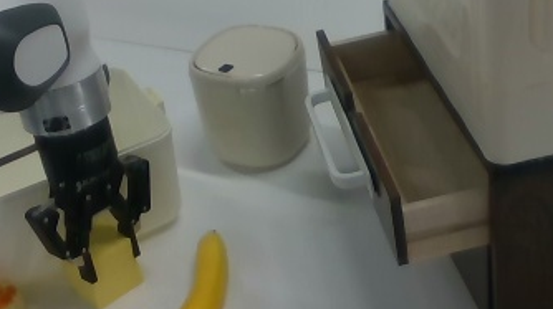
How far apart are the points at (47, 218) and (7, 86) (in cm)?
18.8
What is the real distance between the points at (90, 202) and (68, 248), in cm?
5.2
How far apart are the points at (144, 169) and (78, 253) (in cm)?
11.1
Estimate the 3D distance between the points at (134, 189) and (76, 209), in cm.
7.8
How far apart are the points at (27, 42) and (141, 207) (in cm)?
27.5
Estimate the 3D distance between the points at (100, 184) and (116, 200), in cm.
2.6
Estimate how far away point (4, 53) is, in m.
0.833
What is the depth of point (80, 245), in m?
1.018
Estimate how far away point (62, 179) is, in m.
0.984
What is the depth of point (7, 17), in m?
0.847
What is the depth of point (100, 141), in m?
0.981
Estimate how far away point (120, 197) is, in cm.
103.6
